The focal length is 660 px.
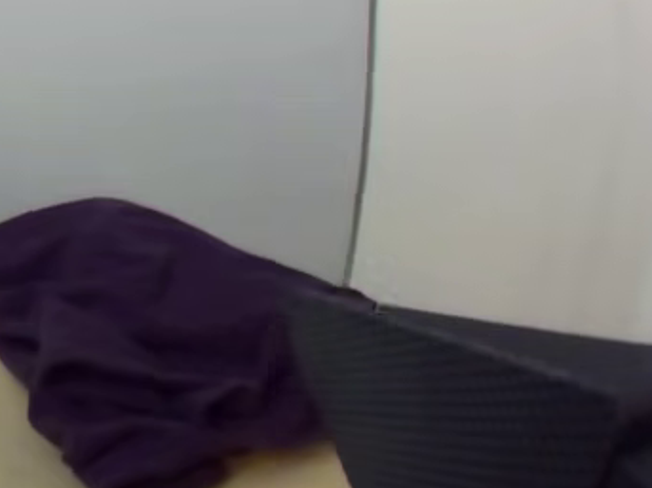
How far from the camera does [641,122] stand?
0.552m

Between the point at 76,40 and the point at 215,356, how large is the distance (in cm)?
43.4

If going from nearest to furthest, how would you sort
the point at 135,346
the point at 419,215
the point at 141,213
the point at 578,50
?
the point at 135,346, the point at 141,213, the point at 578,50, the point at 419,215

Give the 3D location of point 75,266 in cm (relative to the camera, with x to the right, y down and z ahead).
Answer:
(-14.6, 1.5, 36.4)

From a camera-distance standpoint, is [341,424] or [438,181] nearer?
[341,424]

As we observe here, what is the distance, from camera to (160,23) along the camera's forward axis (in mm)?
643

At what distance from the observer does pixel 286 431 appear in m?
0.297

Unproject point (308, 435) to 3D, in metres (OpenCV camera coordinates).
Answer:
(-0.004, 0.093, 0.313)

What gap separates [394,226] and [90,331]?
1.907 feet

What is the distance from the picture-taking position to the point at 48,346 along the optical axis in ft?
0.924

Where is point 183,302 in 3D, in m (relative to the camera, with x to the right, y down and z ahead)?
(-0.073, 0.031, 0.336)

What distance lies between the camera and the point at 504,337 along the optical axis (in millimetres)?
75

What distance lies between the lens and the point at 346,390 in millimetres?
98

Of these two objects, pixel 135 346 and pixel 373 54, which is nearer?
pixel 135 346

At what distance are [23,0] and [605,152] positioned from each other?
1.934ft

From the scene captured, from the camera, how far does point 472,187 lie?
0.734 metres

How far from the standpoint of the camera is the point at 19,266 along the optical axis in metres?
0.376

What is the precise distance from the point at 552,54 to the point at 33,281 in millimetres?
527

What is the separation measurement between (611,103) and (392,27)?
31.9 centimetres

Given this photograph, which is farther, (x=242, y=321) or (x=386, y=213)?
(x=386, y=213)

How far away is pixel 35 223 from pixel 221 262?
14.0 cm

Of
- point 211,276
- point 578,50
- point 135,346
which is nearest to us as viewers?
point 135,346

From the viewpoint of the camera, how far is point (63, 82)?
0.607 meters
